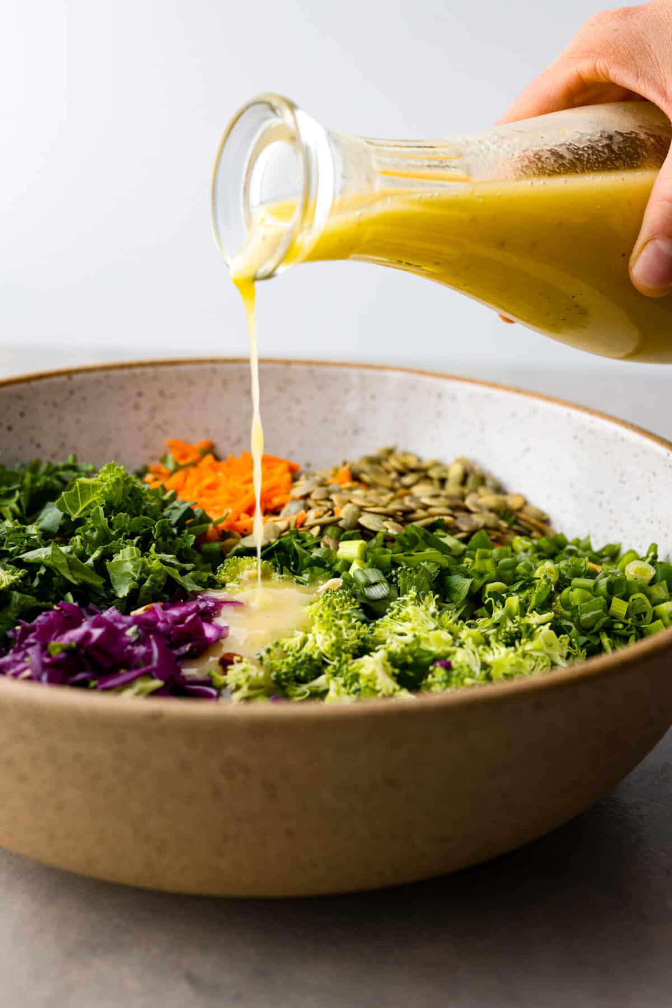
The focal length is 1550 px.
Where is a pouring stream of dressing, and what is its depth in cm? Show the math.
Pixel: (248, 296)
Opposite edges: (254, 235), (260, 591)
Size in the image = sqrt((260 - 254)^2 + (591 - 235)^2) = 356 px
Physical size: about 12.5 cm
Depth = focal length * physical size / size in the image = 1550 * 12.5 / 356 = 54.4 cm
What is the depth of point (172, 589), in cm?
56.7
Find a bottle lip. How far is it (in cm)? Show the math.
Pixel: (261, 176)
Opposite edges: (253, 277), (271, 94)
Size in the image = sqrt((271 - 253)^2 + (277 - 94)^2) = 184 px
Physical size: about 6.4 cm
Depth = focal length * physical size / size in the image = 1550 * 6.4 / 184 = 53.9 cm
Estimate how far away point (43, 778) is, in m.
0.42
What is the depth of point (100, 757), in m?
0.41
